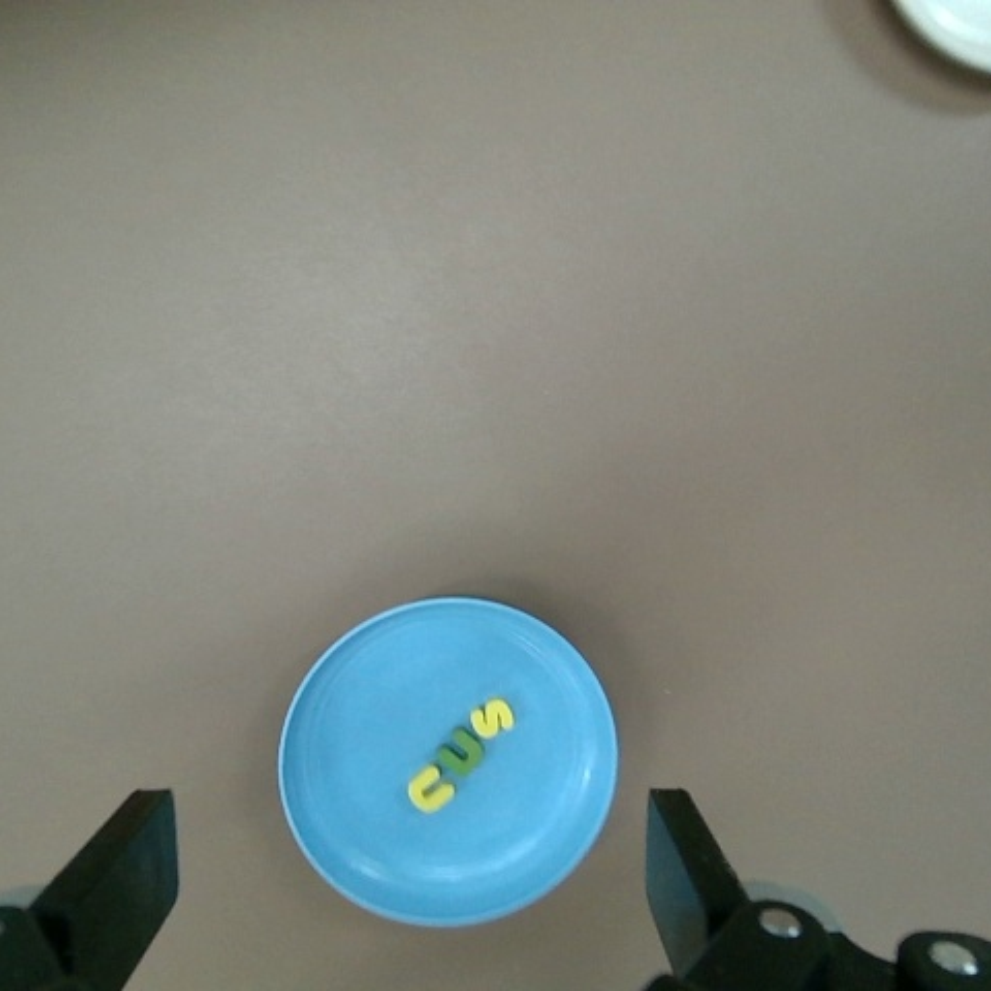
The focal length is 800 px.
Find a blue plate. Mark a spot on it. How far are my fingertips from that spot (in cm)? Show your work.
Where the fingertips would meet: at (414, 807), depth ≈ 16.4 cm
Blue plate: at (442, 814), depth ≈ 48.5 cm
Forward = object depth - fingertip depth = 48.5 - 16.4 = 32.1 cm
Right of the fingertips ≈ -0.3 cm
Down from the fingertips ≈ 12.6 cm
Straight-line distance = √(forward² + right² + down²) = √(32.1² + (-0.3)² + 12.6²) = 34.5 cm
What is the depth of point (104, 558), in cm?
45.9
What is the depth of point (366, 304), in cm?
46.0
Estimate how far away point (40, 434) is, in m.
0.45
